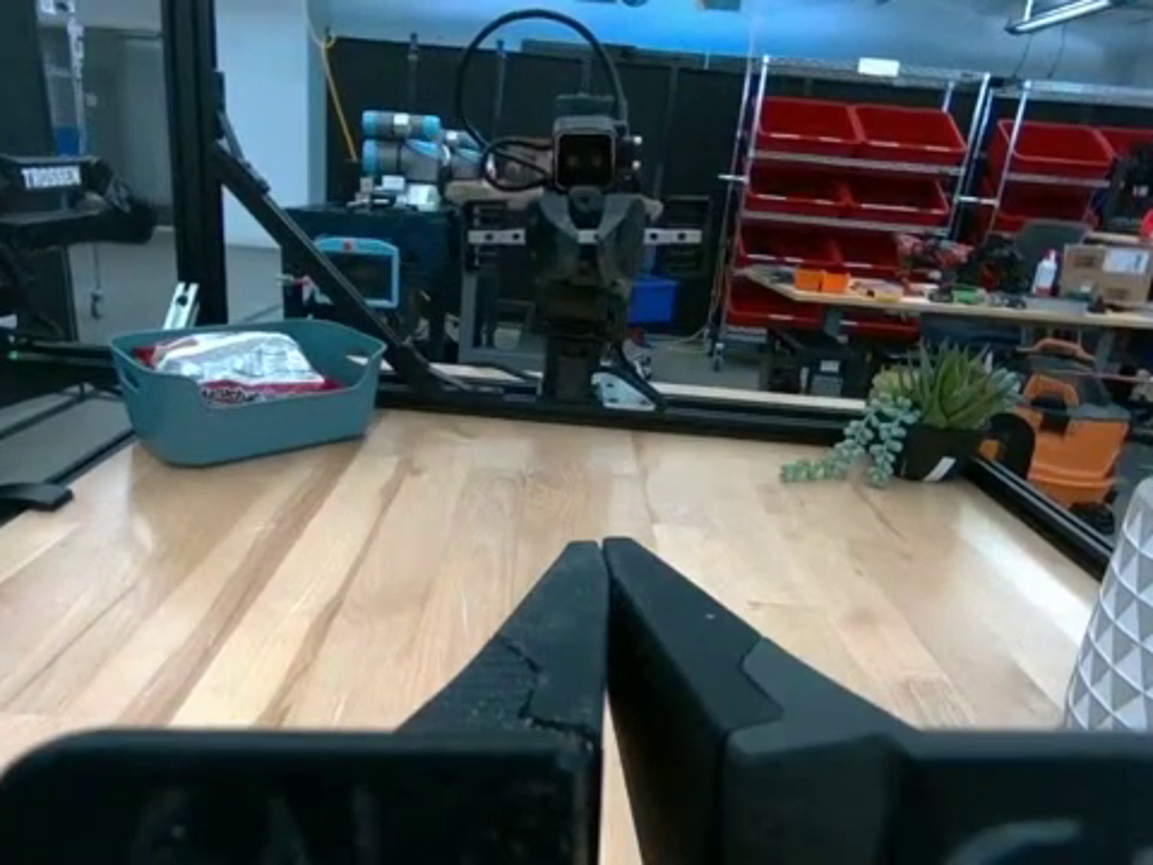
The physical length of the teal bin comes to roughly 190 mm.
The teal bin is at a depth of 590 mm.
